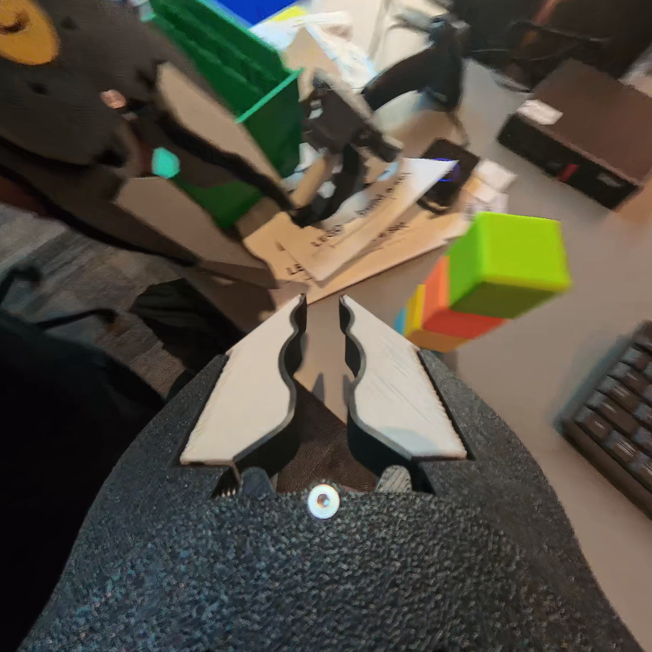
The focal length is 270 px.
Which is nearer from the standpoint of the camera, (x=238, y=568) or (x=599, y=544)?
(x=238, y=568)

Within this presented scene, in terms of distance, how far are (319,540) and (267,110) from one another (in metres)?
0.308

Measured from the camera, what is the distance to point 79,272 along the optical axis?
3.689ft

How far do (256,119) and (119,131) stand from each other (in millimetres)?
171

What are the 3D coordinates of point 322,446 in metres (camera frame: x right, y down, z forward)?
(-0.011, 0.417, 0.947)

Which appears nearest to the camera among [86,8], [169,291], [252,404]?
[252,404]

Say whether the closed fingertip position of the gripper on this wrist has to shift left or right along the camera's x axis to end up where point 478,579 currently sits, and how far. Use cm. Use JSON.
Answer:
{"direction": "right", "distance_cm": 2.4}

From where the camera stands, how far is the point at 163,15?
1.103 feet

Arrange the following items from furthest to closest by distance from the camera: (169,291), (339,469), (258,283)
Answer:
(339,469)
(169,291)
(258,283)

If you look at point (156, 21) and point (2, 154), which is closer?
point (2, 154)

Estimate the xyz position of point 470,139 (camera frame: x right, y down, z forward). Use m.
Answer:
(0.208, -0.268, 0.393)

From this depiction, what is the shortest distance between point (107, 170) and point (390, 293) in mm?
256

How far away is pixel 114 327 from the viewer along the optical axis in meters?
1.057

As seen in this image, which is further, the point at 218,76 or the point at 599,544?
the point at 218,76

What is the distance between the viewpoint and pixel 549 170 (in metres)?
0.372

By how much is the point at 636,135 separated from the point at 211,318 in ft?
2.555

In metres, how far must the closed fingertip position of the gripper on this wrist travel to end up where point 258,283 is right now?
0.050

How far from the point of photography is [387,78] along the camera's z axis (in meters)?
0.348

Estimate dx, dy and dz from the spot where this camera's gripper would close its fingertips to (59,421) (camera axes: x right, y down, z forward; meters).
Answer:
(-0.185, 0.081, 0.038)

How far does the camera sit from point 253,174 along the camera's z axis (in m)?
0.170

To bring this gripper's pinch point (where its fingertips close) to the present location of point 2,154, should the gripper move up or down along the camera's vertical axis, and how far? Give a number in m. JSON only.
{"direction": "up", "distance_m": 0.042}

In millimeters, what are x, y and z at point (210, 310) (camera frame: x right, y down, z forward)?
(-281, -37, 663)

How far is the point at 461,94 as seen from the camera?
39.8 cm

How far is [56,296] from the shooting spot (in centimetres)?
108.9

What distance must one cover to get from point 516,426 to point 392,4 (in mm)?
731

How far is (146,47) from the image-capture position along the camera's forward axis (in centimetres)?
12.0
